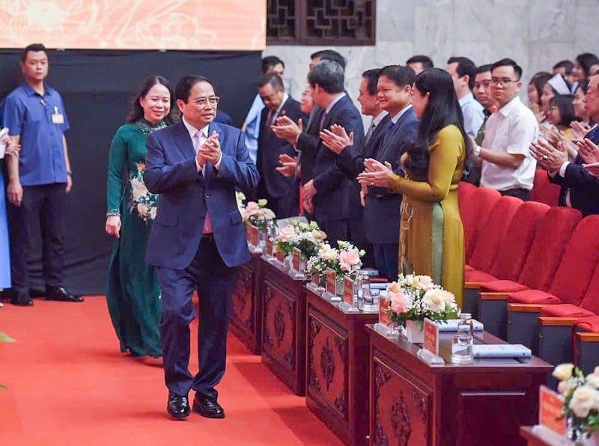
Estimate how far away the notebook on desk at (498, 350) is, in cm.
644.3
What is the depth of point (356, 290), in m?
8.232
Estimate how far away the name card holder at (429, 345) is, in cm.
645.0
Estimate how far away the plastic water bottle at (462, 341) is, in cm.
631.9
